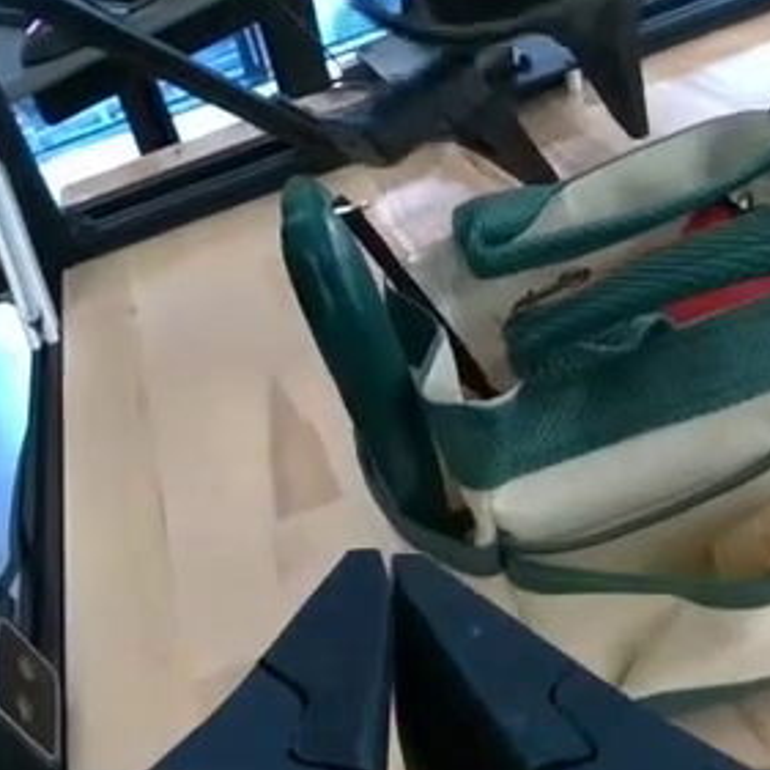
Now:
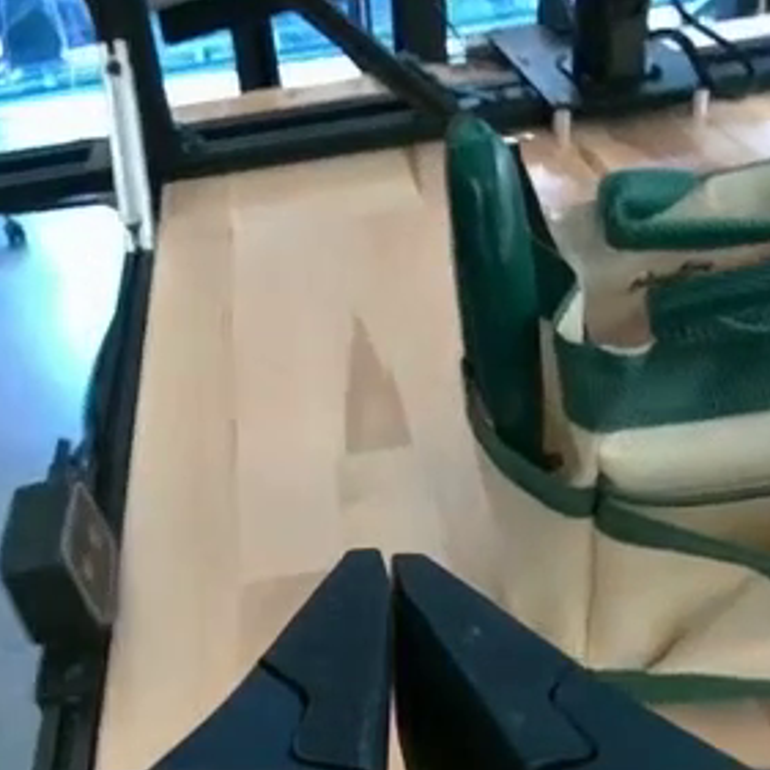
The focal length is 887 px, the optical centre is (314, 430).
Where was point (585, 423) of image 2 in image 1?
[470, 482]
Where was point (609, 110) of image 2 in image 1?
[485, 109]
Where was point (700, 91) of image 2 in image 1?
[572, 72]
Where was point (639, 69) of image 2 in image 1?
[509, 63]
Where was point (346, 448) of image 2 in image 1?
[276, 513]
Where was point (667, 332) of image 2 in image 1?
[530, 371]
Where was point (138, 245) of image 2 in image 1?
[43, 340]
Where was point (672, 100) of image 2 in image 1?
[545, 86]
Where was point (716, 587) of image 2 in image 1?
[645, 619]
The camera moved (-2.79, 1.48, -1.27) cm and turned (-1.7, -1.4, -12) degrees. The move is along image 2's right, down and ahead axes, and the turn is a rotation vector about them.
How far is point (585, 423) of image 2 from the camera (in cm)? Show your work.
In image 1: (470, 482)
Lens distortion: small
With the camera's turn undone = (470, 482) rotated by (1.7, 1.4, 12) degrees = (480, 490)
Disparity in x = 480 - 585 = -105 px
Pixels from centre = 480 - 314 = 166 px
Depth = (focal length * move right - pixels from centre * move ahead) / disparity = (887 * (-2.79) - 166 * (-1.27)) / (-105) = (-2474.73 - (-210.82)) / (-105) = -2263.91 / (-105) = 21.6 cm
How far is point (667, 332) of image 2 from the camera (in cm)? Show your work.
In image 1: (530, 371)
Lens distortion: small
With the camera's turn undone = (530, 371) rotated by (1.7, 1.4, 12) degrees = (564, 393)
Disparity in x = 564 - 667 = -103 px
Pixels from centre = 564 - 314 = 250 px
Depth = (focal length * move right - pixels from centre * move ahead) / disparity = (887 * (-2.79) - 250 * (-1.27)) / (-103) = (-2474.73 - (-317.5)) / (-103) = -2157.23 / (-103) = 20.9 cm
